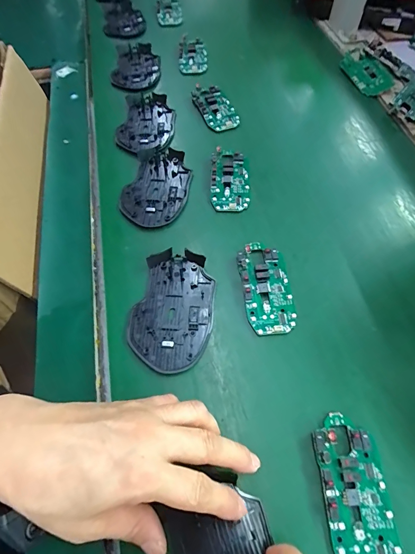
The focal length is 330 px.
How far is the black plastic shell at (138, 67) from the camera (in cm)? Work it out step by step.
Endpoints: (110, 73), (161, 73)
Physical size ≈ 7.8 cm
Apparent size = 161 − 110 = 51 px
Depth = focal length × physical size ÷ apparent size = 330 × 7.8 ÷ 51 = 50.5 cm
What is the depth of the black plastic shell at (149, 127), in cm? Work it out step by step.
Endpoints: (136, 96), (136, 155)
Physical size ≈ 8.1 cm
Apparent size = 155 − 96 = 59 px
Depth = focal length × physical size ÷ apparent size = 330 × 8.1 ÷ 59 = 45.3 cm
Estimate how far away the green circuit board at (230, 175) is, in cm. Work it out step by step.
Endpoints: (230, 151), (230, 212)
Physical size ≈ 7.4 cm
Apparent size = 212 − 151 = 61 px
Depth = focal length × physical size ÷ apparent size = 330 × 7.4 ÷ 61 = 40.0 cm
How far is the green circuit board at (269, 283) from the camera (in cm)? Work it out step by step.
Endpoints: (257, 242), (274, 335)
Physical size ≈ 9.1 cm
Apparent size = √((274 − 257)² + (335 − 242)²) = 95 px
Depth = focal length × physical size ÷ apparent size = 330 × 9.1 ÷ 95 = 31.6 cm
